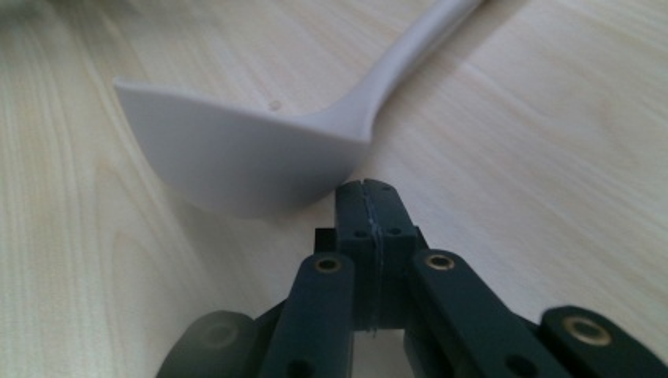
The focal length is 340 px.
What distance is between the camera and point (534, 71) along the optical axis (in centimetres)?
14.3

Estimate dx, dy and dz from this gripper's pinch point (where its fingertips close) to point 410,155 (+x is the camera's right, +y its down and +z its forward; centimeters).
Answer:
(2.1, -1.9, 1.9)

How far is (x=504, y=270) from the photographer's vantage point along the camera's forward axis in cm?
10.5

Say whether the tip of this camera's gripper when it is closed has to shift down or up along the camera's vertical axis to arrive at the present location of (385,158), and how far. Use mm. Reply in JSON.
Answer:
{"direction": "up", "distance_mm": 18}

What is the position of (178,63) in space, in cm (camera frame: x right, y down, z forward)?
(-8.2, -6.7, 18.1)

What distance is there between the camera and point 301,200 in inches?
4.33

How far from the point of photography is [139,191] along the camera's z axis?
14.2 cm

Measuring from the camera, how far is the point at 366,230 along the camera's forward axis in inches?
3.12

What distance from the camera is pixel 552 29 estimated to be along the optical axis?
155 millimetres

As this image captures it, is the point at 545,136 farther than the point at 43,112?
No

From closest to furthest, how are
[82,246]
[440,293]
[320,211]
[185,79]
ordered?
[440,293], [320,211], [82,246], [185,79]

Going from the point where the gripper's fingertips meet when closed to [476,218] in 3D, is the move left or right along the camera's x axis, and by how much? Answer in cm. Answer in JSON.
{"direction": "right", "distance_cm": 3.9}

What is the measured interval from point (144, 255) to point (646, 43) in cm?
22.0

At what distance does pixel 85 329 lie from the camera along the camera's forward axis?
117mm

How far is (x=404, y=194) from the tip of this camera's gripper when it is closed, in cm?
2.1

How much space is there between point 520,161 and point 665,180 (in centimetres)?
4.4

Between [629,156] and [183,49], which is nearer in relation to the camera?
[629,156]

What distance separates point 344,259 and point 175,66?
160 mm

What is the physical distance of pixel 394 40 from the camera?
0.166 meters

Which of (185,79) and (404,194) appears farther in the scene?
(185,79)

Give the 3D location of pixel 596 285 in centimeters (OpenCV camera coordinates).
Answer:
(7.7, 2.9, 10.0)

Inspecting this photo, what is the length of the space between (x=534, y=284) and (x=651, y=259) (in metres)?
0.035

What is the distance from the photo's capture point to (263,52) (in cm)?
17.5

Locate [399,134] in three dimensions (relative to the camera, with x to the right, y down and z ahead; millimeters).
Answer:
(26, -22, 137)

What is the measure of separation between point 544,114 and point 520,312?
0.078m

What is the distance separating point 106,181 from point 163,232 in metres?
0.042

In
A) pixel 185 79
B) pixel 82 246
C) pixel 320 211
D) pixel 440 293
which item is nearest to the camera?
pixel 440 293
